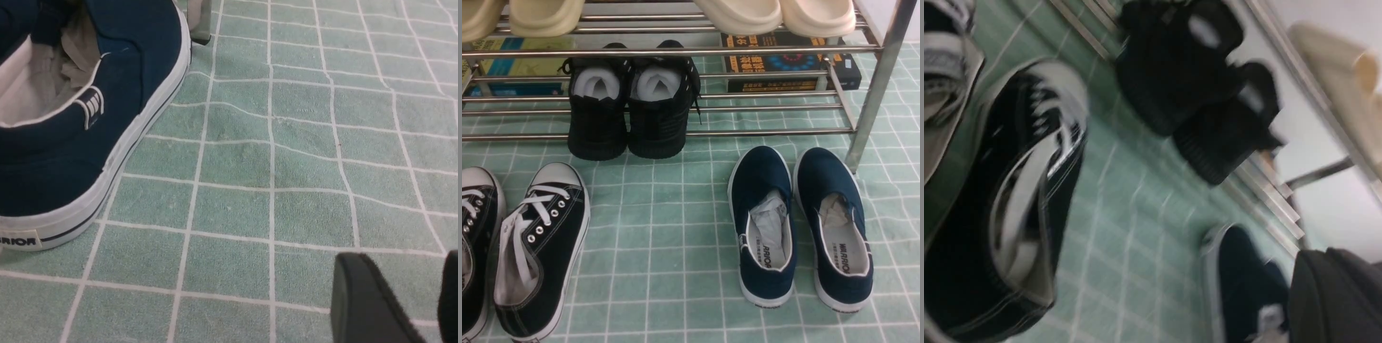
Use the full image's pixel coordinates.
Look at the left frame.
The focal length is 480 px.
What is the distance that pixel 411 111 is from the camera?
0.390m

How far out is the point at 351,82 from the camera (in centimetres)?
41.3

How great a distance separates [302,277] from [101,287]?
10.6 centimetres

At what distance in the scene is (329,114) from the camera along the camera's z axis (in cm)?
37.5

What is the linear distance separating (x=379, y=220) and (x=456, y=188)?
0.230 feet

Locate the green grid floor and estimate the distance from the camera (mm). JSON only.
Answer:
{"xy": [290, 165], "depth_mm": 327}

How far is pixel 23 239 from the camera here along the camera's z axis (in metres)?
0.244

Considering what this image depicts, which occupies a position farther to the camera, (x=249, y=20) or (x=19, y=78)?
(x=249, y=20)

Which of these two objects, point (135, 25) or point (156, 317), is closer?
point (156, 317)

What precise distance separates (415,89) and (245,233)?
0.758ft

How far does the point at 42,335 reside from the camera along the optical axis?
22.0cm

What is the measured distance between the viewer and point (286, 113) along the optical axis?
14.55 inches

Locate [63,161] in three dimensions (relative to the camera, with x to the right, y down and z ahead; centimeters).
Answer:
(-8.2, -0.5, 23.4)

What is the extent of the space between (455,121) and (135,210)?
0.873ft

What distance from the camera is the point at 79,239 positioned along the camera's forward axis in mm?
262

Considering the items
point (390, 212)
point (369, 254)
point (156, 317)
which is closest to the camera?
point (156, 317)

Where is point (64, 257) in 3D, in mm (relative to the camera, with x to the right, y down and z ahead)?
(-88, 46, 252)

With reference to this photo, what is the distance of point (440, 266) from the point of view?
0.906 feet
